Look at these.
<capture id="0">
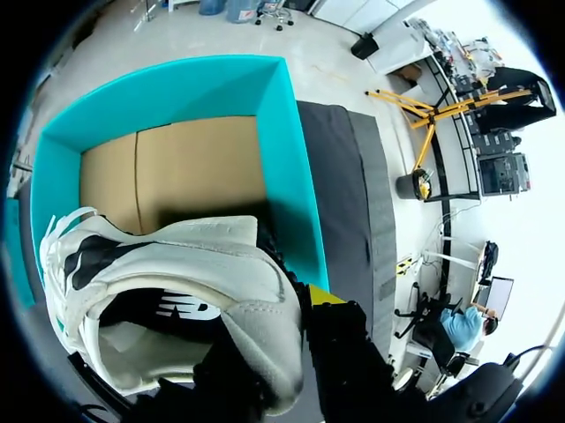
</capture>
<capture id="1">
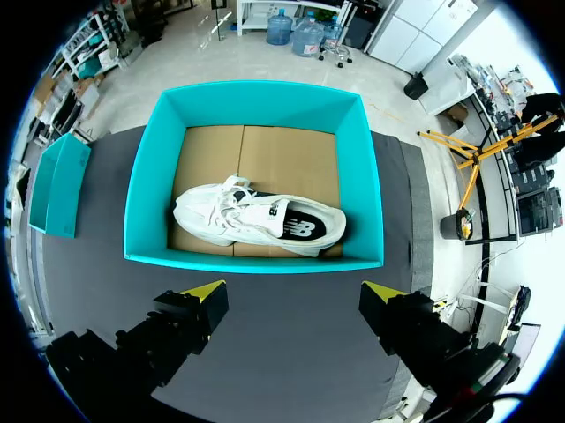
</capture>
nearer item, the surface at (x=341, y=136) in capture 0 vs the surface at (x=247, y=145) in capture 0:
The surface at (x=247, y=145) in capture 0.
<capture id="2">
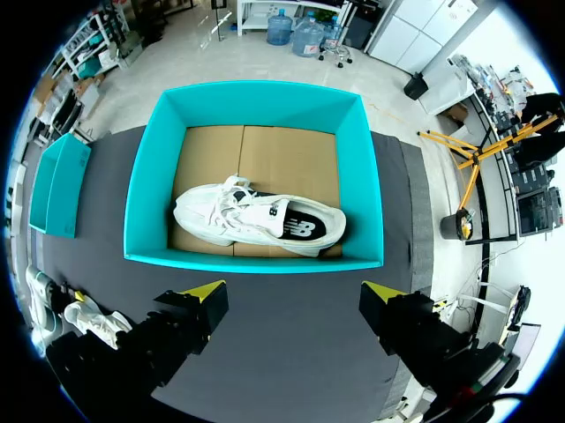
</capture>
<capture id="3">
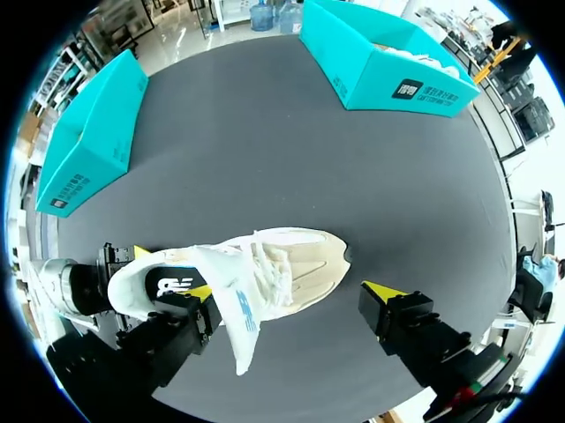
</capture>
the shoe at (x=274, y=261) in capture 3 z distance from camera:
6.4 inches.
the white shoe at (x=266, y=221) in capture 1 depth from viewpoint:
9.5 inches.
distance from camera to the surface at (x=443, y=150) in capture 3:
11.6 inches.
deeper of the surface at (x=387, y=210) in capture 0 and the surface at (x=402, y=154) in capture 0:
The surface at (x=402, y=154) in capture 0.
